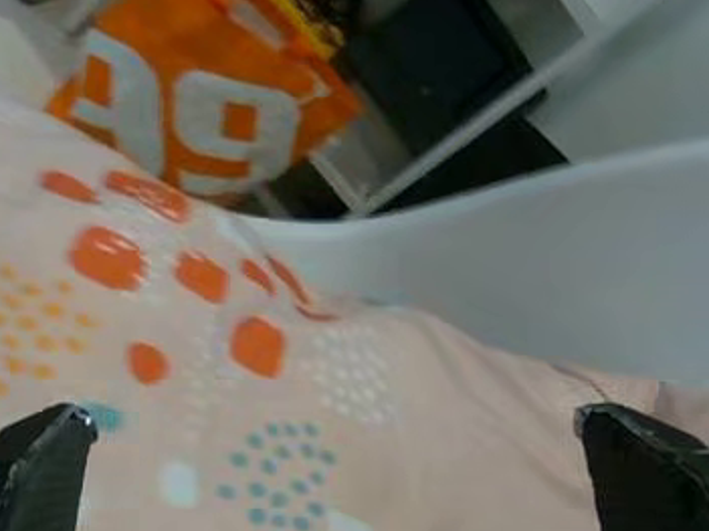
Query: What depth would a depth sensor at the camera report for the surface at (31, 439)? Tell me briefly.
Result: I'd say 93 millimeters.
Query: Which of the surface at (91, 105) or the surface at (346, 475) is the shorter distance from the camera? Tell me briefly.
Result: The surface at (346, 475) is closer to the camera.
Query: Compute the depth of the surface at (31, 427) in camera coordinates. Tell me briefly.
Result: 98 millimeters or so.
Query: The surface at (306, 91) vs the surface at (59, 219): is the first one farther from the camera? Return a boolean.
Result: true
